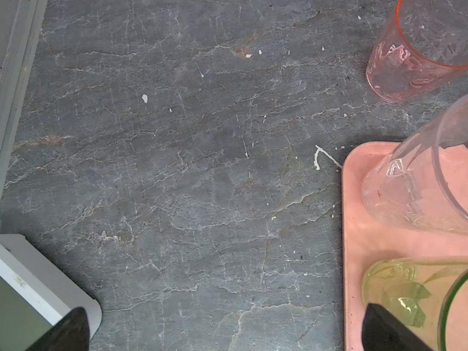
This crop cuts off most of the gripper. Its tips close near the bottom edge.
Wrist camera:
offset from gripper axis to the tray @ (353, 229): Right by 12.9 centimeters, then down by 9.8 centimeters.
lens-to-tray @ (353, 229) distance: 28.8 centimeters.
